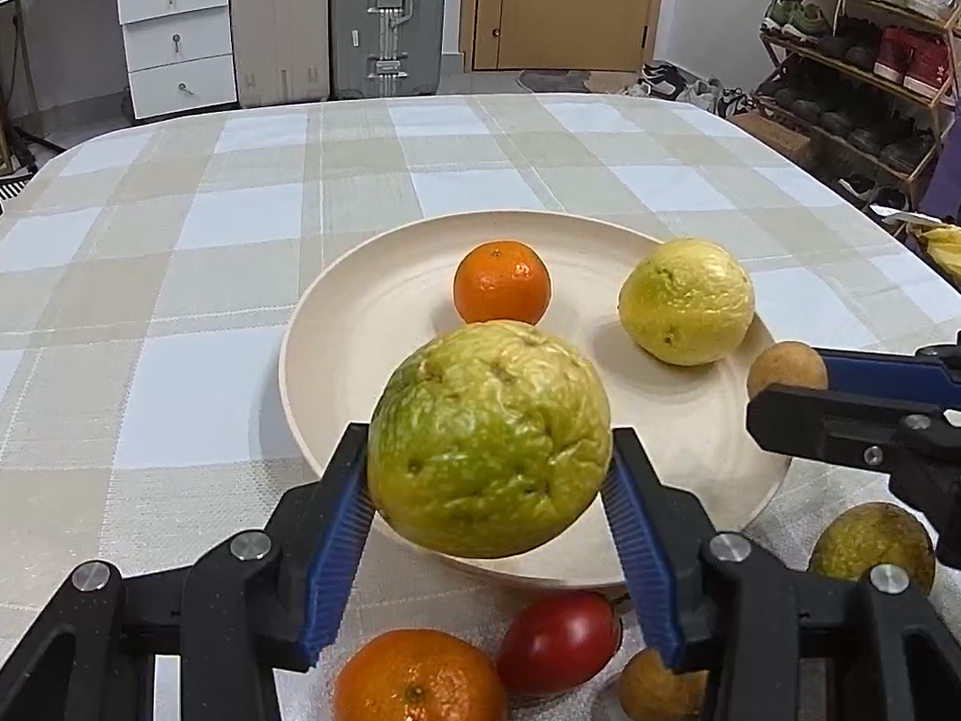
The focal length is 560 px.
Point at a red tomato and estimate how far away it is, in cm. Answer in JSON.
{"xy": [558, 643], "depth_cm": 12.0}
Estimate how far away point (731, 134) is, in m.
0.554
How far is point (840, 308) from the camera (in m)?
0.289
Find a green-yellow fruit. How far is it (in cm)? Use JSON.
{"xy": [872, 548], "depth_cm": 12.3}
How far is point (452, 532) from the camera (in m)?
0.085
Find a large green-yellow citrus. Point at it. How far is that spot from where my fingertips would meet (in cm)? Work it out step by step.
Where the fingertips would meet: at (489, 439), depth: about 13.1 cm
Large green-yellow citrus: at (491, 440), depth: about 8.2 cm
Forward = object depth - fingertip depth = 8.2 - 13.1 = -4.9 cm
Right of the fingertips: about 0.0 cm
Down from the fingertips: about -1.3 cm
Distance = sqrt(forward^2 + right^2 + down^2) = sqrt((-4.9)^2 + 0.0^2 + (-1.3)^2) = 5.1 cm
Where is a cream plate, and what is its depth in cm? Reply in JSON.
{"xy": [359, 348], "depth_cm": 22.2}
